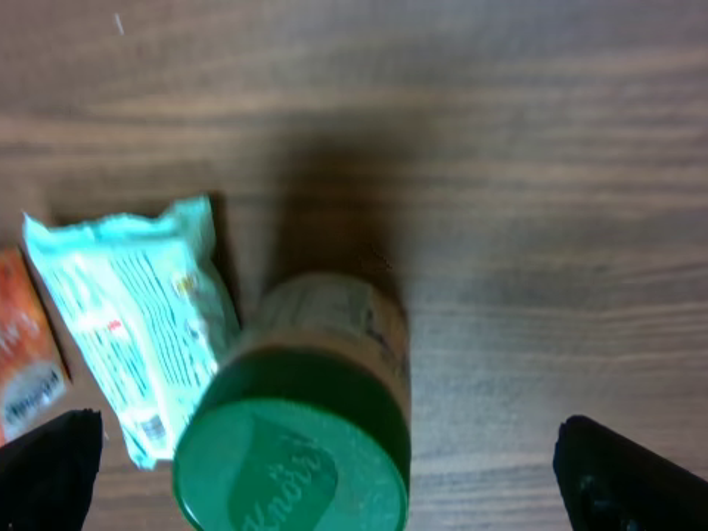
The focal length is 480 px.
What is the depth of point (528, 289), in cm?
18.3
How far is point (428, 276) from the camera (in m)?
0.187
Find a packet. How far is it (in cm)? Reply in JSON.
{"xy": [126, 270], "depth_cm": 17.4}
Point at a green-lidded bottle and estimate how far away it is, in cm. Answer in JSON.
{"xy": [294, 452], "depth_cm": 11.8}
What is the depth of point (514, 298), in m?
0.185
